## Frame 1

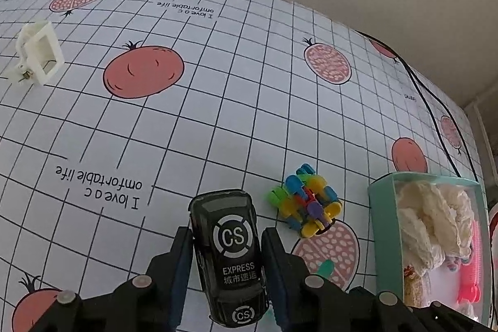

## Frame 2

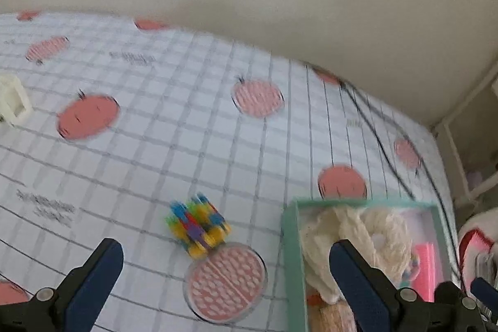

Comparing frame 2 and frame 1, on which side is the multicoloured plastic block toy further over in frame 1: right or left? right
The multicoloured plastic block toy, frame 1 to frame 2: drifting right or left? left
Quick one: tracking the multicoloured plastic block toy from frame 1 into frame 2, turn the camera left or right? left
